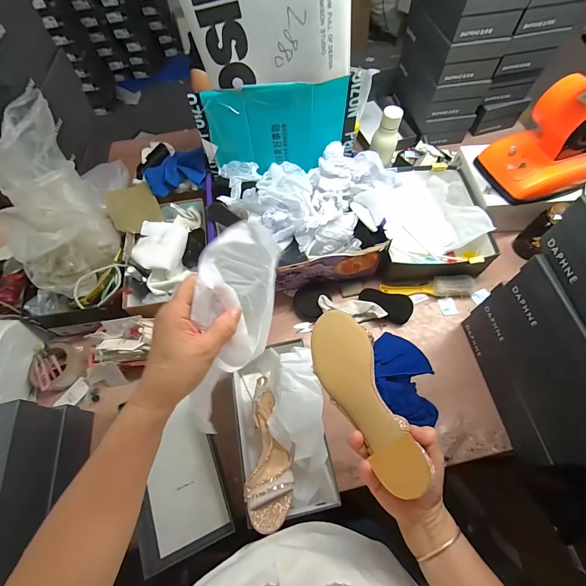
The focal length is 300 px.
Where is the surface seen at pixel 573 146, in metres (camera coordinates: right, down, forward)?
(0.617, -0.321, 0.669)

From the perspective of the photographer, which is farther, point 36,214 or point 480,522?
point 480,522

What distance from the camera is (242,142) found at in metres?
0.71

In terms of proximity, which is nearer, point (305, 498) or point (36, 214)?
point (305, 498)

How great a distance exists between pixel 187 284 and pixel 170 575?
53.5cm

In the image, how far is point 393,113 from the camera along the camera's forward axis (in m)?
0.73

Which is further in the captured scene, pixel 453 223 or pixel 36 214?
pixel 453 223

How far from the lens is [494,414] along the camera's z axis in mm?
628

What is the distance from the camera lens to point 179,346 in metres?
0.28

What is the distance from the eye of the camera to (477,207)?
747 mm

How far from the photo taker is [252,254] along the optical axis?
0.41 metres

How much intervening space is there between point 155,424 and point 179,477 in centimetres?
41.2

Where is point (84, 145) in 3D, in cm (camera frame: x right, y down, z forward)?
(-65.7, -46.7, 96.1)

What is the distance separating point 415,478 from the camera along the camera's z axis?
11.58 inches

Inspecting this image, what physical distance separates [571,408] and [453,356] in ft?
0.79

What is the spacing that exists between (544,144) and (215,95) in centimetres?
73.4

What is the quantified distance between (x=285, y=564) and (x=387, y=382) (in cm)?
39.2

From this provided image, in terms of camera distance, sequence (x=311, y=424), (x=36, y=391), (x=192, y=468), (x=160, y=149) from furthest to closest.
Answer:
(x=160, y=149) > (x=36, y=391) > (x=192, y=468) > (x=311, y=424)

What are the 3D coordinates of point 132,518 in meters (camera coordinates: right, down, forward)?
(-0.153, 0.215, 0.291)

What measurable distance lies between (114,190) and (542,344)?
3.151 ft

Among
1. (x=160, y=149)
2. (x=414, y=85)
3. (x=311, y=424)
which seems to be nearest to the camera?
(x=311, y=424)

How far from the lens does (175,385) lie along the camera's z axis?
0.895ft

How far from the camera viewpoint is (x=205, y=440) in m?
0.61
